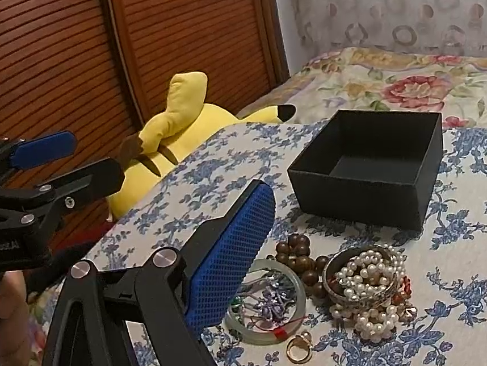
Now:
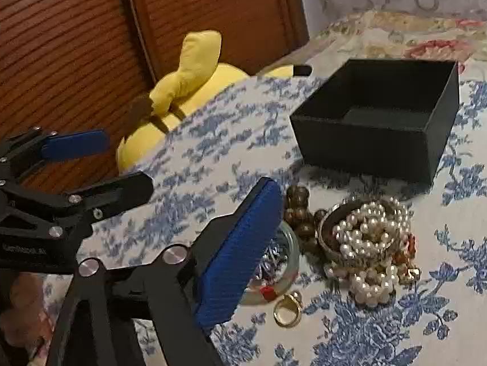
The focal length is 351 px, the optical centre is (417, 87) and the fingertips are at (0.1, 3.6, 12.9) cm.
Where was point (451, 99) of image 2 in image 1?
[436, 150]
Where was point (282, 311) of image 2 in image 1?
[293, 349]
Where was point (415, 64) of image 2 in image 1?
[400, 114]
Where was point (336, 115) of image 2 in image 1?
[328, 165]
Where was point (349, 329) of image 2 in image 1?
[357, 363]
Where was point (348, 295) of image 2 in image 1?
[353, 333]
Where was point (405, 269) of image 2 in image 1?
[403, 308]
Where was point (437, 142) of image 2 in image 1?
[425, 191]
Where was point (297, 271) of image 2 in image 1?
[304, 314]
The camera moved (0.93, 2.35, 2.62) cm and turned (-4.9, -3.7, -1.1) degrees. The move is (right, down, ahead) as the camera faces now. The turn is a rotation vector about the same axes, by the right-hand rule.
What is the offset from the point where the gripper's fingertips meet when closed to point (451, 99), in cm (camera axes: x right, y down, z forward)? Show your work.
Match in image 1: (436, 150)
Lens distortion: small
Without the rotation = (436, 150) rotated by (4.9, 3.7, 1.1) degrees = (458, 120)
Parallax in y = 120 - 99 = 21 px
Pixels from centre = 120 - 87 = 33 px
Depth = (focal length · move down - pixels from centre · move ahead) / parallax = (351 · 2.35 - 33 · 2.62) / 21 = (824.85 - 86.46) / 21 = 738.39 / 21 = 35.2 cm
Right of the camera = (x - centre x) · depth / focal length = (451 - 417) · 35.2 / 351 = 3.4 cm
Down from the camera = (y - centre y) · depth / focal length = (99 - 87) · 35.2 / 351 = 1.2 cm
Offset = (right, down, depth) - fingertips = (3.4, 1.2, 35.2) - (0.1, 3.6, 12.9) = (3.3, -2.4, 22.3) cm
Between the fingers? no
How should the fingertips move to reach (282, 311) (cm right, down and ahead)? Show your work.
Match in image 1: (293, 349)
Lens distortion: too large to triangulate
Depth ≈ 18.5 cm
Right of the camera ≈ -9.0 cm
Down from the camera ≈ 14.8 cm
Offset = (right, down, depth) - fingertips = (-9.0, 14.8, 18.5) - (0.1, 3.6, 12.9) = (-9.1, 11.2, 5.6) cm
Between the fingers? no
